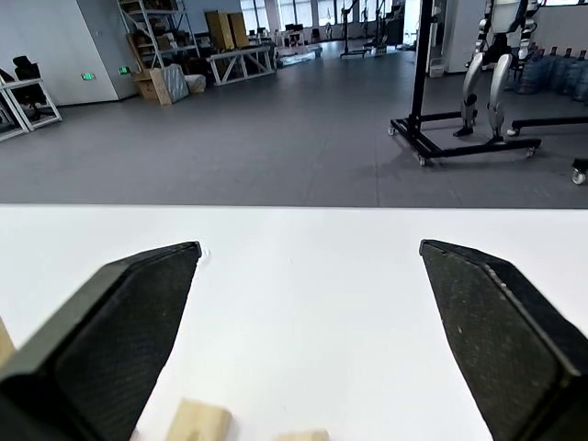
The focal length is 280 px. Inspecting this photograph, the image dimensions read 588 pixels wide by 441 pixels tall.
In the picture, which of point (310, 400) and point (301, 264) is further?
point (301, 264)

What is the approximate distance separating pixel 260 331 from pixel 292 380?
0.194 feet

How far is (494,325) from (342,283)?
0.828 feet

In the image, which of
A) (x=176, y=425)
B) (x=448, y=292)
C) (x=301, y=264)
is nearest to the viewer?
(x=448, y=292)

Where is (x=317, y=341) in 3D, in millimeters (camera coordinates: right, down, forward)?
(12, 101, 261)

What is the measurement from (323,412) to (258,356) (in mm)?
73

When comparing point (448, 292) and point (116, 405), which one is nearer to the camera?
point (116, 405)

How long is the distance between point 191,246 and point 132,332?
0.036 meters

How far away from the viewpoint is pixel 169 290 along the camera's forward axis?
81 mm

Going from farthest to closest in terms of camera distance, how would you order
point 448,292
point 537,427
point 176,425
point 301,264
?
1. point 301,264
2. point 176,425
3. point 448,292
4. point 537,427

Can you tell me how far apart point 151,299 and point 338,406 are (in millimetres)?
197

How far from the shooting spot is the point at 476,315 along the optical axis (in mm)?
69

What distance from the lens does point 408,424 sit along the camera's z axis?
0.663 feet

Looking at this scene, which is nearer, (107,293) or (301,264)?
(107,293)

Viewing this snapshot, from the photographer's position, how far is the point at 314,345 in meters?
0.257

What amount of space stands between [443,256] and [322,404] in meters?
0.186

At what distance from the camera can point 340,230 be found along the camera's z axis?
0.390 meters

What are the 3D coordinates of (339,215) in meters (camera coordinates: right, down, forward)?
(0.053, -0.028, 0.419)

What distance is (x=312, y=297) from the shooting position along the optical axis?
302mm

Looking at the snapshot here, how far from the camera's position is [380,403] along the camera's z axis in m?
0.215

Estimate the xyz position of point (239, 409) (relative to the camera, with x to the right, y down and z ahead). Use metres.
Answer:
(-0.051, 0.138, 0.220)

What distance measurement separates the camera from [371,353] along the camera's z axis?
0.810ft

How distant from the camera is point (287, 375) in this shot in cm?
23.9
